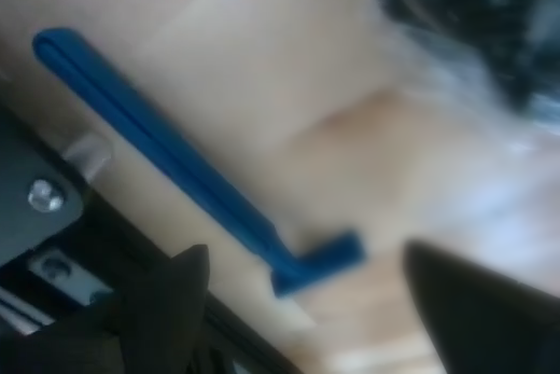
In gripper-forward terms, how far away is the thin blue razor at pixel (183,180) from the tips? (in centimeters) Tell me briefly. Still 0.6 cm.
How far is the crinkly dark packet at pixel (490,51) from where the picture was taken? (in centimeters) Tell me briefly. That's 8.2 cm.
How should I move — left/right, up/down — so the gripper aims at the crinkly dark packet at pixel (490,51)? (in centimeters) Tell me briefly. The offset is 4.0 cm right and 5.7 cm up.
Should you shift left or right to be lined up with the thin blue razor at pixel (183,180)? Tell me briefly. Should be left.
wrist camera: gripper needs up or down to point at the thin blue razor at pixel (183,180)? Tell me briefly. Shift up.
